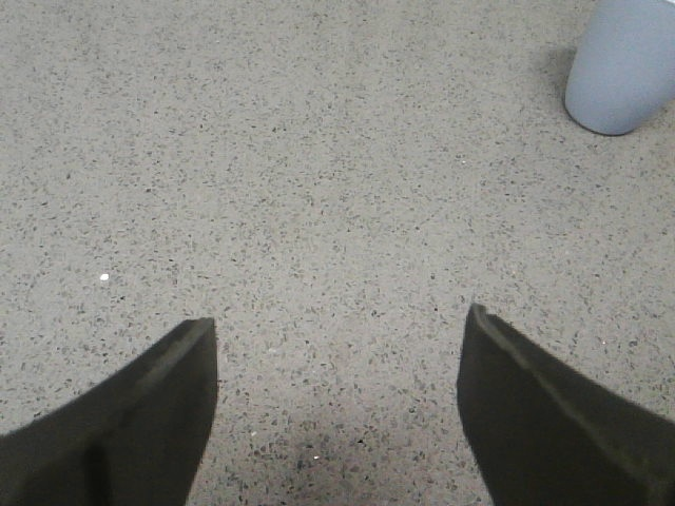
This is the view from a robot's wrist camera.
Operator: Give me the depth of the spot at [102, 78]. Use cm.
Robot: Roughly 35.6 cm.
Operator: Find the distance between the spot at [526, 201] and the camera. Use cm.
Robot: Roughly 32.2 cm.
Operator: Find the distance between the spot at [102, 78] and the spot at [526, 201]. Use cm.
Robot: Roughly 29.3 cm.
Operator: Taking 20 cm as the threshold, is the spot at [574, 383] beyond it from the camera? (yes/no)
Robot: No.
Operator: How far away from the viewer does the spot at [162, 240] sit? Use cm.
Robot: Roughly 28.9 cm.
